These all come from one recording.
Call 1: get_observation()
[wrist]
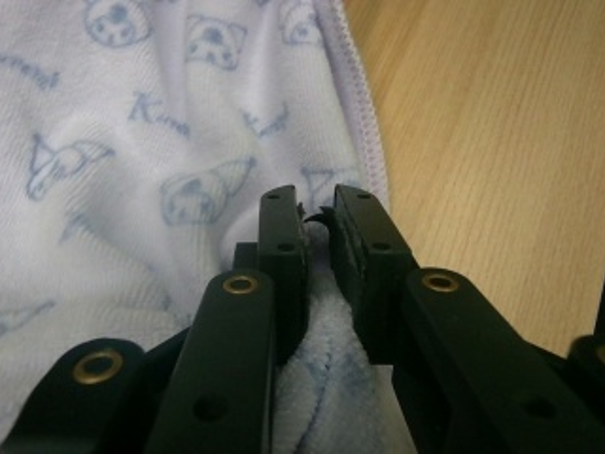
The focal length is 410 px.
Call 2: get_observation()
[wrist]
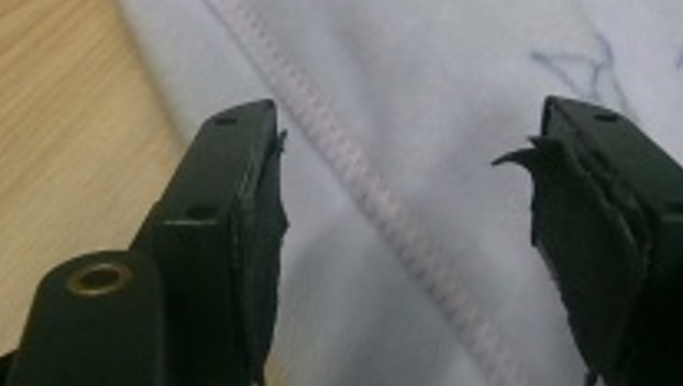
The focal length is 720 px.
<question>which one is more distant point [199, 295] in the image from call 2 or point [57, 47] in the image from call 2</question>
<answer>That would be point [57, 47] in the image from call 2.</answer>
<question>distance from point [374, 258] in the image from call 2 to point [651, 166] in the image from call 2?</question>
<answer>The distance is about 5 centimeters.</answer>
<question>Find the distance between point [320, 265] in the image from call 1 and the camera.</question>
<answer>Looks like 10 centimeters.</answer>
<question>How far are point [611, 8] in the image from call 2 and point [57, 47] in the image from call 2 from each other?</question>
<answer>Around 12 centimeters, point to point.</answer>
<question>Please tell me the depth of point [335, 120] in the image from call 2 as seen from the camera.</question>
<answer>Maybe 14 centimeters.</answer>
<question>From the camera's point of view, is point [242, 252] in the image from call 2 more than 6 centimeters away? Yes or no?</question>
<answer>yes</answer>
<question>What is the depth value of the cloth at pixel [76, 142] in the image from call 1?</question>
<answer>About 11 centimeters.</answer>
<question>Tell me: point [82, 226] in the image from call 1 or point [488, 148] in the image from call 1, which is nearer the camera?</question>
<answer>Point [82, 226] in the image from call 1, it seems.</answer>
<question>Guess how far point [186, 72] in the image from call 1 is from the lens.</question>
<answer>12 centimeters.</answer>
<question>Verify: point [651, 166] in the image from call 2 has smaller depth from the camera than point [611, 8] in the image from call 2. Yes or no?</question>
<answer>yes</answer>
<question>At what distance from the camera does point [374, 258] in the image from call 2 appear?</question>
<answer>Point [374, 258] in the image from call 2 sits about 12 centimeters away.</answer>
